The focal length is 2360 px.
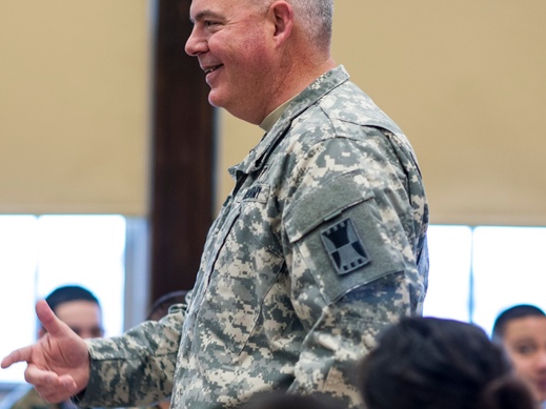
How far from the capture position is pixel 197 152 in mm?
8448

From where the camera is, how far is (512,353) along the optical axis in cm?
673

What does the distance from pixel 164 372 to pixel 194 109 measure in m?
4.74

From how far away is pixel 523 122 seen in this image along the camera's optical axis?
8071mm

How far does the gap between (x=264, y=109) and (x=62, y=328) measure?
465 mm

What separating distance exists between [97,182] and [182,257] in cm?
46

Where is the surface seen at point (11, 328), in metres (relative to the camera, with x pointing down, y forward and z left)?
(0.47, 8.98, 1.00)

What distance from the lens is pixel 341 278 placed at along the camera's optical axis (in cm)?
301

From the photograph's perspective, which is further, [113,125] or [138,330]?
[113,125]

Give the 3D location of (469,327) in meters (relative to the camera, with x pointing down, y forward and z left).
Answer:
(0.14, 2.59, -0.22)

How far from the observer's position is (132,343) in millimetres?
3713

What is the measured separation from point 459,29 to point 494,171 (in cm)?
51

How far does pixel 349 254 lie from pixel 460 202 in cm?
511

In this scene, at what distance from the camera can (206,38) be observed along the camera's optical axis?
3597 mm

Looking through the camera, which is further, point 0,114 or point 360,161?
point 0,114

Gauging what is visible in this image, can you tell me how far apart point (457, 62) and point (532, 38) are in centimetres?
27

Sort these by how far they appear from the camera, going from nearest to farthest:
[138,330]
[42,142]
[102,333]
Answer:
[138,330], [102,333], [42,142]

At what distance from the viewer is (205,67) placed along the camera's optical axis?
3.62 metres

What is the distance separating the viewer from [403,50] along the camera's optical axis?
322 inches

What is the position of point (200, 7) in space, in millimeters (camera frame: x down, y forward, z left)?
(-300, 3602, 111)

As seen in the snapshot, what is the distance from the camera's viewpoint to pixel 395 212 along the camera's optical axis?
123 inches

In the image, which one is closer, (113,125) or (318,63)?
(318,63)

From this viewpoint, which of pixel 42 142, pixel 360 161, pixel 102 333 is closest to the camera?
pixel 360 161
